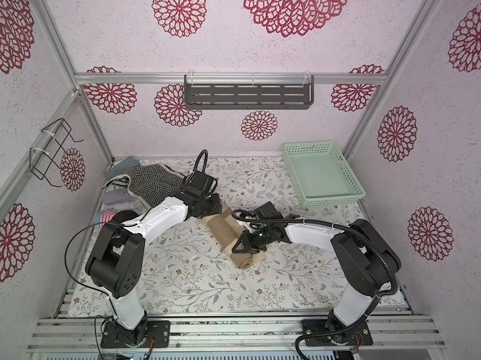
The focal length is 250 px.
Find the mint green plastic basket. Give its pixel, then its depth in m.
(321, 175), 1.176 m
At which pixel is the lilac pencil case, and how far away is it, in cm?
(112, 196), 110.6 cm
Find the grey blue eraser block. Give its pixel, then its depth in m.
(130, 162), 1.186 m
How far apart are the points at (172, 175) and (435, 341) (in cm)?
107.8
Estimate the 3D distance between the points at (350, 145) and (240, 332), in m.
0.961
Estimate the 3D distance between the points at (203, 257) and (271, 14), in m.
0.858
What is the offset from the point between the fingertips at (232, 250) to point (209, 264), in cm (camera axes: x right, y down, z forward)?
-8.5, 5.5, 1.2
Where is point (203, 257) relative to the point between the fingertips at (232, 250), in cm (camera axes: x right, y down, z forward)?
-10.5, 3.6, 2.7
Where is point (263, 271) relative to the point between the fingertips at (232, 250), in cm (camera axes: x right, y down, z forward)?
10.7, 7.6, -0.2
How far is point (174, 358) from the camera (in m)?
0.722
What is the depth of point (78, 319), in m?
0.796
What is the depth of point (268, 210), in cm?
76.9
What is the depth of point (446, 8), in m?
0.732
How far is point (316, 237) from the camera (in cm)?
59.3
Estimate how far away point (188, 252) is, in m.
0.933
